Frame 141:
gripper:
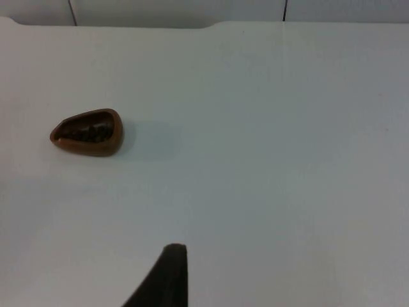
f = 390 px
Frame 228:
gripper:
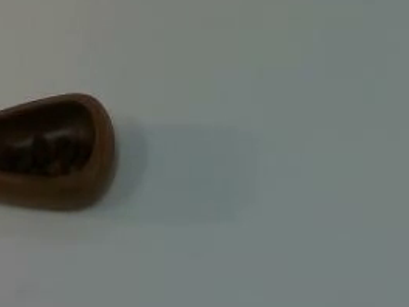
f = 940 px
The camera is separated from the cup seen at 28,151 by 53.1 centimeters.
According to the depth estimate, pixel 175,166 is 54.1 centimeters from the camera.
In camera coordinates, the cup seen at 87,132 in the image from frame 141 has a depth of 51.5 centimeters.
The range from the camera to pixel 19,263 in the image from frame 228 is 50.4 centimeters.
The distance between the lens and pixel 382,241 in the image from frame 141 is 42.2 centimeters.
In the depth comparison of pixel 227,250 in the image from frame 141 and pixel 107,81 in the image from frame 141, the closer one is pixel 227,250 in the image from frame 141.
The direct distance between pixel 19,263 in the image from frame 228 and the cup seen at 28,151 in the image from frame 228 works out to 6.4 centimeters.
